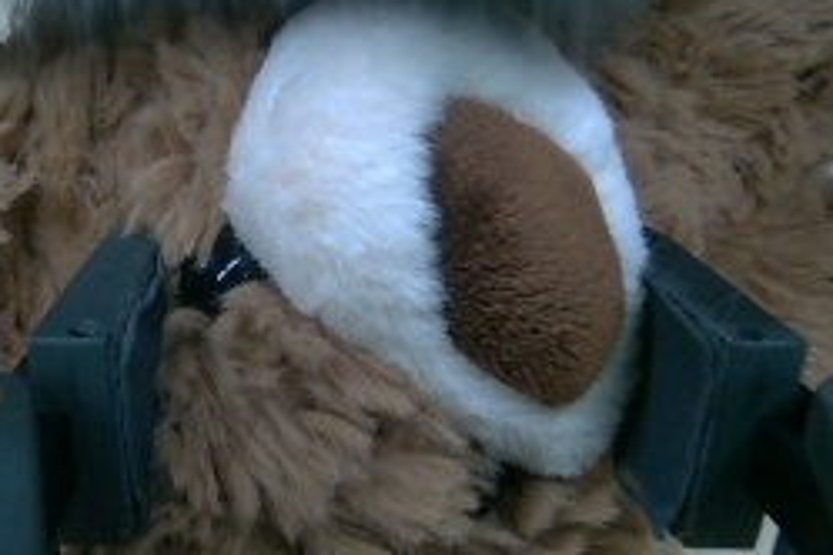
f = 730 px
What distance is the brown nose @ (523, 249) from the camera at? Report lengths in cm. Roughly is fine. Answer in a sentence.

The distance between the lens and the brown nose @ (523, 249) is 8 cm.

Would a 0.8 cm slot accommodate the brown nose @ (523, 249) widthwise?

no

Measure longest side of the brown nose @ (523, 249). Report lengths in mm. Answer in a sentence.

The longest visible dimension of the brown nose @ (523, 249) is 33 mm.

